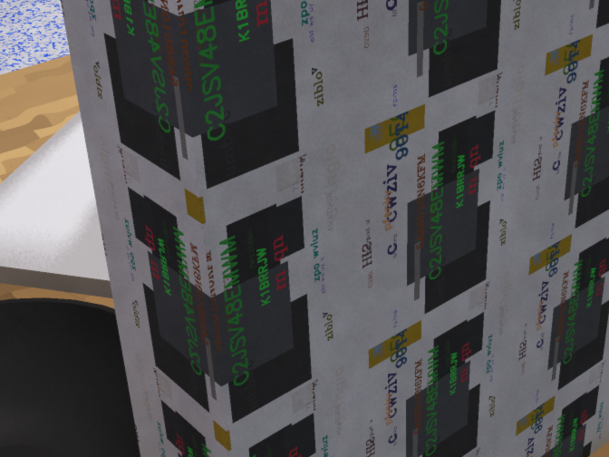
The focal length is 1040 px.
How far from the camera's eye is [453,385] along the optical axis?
356 millimetres

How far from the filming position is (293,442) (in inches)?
12.24

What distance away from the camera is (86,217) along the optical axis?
2.044 ft

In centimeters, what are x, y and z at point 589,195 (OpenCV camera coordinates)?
(10.1, -1.2, 36.5)

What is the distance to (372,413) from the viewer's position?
331 millimetres

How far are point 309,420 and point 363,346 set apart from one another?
27mm

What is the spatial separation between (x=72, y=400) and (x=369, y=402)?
0.199m

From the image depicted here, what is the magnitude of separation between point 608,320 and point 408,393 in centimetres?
11.4

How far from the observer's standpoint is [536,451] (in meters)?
0.415

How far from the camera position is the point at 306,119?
0.263 metres

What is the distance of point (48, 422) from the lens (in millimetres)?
477

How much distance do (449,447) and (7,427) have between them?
0.709 feet

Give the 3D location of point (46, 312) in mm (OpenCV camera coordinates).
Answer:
(-120, 39, 486)

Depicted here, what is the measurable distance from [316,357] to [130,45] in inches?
4.22

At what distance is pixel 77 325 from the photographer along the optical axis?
484 mm

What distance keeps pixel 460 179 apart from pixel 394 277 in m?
0.036

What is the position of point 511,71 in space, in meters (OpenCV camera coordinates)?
(0.062, -0.047, 0.309)

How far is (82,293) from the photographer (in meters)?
0.575
